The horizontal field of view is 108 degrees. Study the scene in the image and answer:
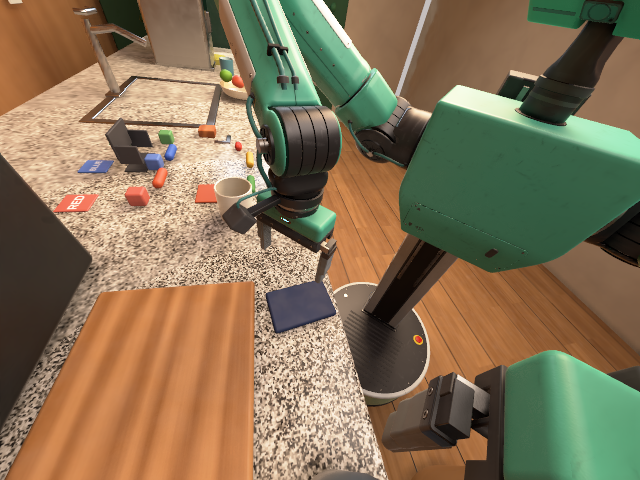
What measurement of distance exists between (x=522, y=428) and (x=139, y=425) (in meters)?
0.43

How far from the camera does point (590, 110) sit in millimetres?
1738

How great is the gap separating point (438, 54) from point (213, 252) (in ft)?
13.14

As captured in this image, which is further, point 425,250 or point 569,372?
point 425,250

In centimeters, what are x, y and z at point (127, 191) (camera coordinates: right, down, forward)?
(-49.4, -12.4, 59.3)

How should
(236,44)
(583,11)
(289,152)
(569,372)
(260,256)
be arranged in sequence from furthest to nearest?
(260,256) > (583,11) > (236,44) > (289,152) > (569,372)

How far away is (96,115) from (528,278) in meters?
2.96

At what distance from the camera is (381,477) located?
0.32 m

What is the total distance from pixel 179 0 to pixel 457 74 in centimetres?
297.4

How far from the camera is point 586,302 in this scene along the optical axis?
1.83 metres

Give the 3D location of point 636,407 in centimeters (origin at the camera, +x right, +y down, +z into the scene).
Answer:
(9.9, 5.2, 7.2)

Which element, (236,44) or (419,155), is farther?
(419,155)

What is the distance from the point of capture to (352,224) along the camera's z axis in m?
2.12

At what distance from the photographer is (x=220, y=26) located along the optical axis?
206.3 centimetres

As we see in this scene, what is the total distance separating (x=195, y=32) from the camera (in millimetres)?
1422

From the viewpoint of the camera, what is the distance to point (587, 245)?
1804 mm

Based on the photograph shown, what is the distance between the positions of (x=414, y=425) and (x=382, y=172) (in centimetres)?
300.3

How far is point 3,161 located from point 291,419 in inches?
21.74

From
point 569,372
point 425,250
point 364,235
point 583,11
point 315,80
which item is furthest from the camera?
point 364,235

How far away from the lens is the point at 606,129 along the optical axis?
40.5cm

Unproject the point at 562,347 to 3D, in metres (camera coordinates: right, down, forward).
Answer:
(1.624, 0.720, 1.550)

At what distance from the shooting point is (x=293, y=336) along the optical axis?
440 mm

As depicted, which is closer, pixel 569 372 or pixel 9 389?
pixel 569 372
